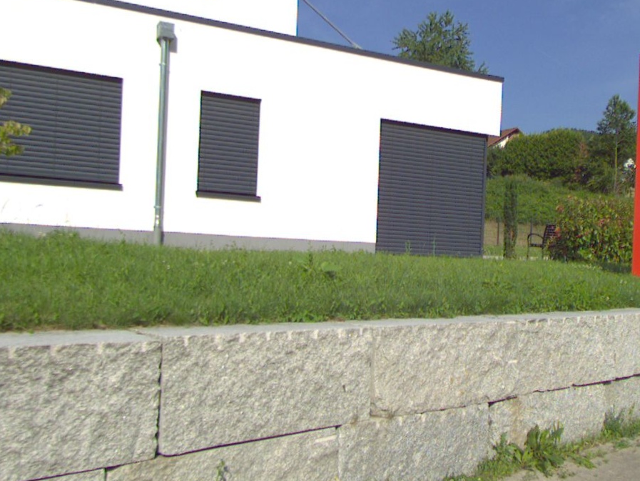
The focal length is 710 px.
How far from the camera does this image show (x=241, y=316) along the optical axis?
4.00 metres

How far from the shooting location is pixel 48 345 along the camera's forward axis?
2850 mm

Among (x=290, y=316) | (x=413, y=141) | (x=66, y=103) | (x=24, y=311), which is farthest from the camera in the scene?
(x=413, y=141)

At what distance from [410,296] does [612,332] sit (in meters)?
1.84

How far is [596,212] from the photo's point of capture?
527 inches

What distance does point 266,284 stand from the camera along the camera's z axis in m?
4.77

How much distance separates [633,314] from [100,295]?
4.24 metres

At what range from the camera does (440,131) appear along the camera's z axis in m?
12.3

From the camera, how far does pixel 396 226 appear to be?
39.1ft

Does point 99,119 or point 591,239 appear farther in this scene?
point 591,239

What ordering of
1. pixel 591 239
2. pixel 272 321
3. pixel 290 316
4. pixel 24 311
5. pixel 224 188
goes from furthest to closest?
pixel 591 239 > pixel 224 188 > pixel 290 316 > pixel 272 321 > pixel 24 311

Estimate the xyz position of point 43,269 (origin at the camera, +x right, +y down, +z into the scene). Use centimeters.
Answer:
(-163, 16, 431)

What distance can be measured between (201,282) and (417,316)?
139 cm

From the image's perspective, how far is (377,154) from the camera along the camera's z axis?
11.7 m

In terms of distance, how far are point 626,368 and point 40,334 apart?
4.53m

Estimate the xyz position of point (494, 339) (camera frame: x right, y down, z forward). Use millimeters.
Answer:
(1137, 619, 4525)

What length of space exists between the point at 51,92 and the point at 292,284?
252 inches

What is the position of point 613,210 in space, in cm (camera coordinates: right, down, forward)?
(584, -57, 1370)

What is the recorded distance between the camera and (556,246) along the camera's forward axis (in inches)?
530

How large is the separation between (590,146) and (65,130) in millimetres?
72413

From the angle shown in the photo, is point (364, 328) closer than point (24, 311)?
No

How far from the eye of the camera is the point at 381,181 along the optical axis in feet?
38.8

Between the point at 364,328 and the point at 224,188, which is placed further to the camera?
the point at 224,188
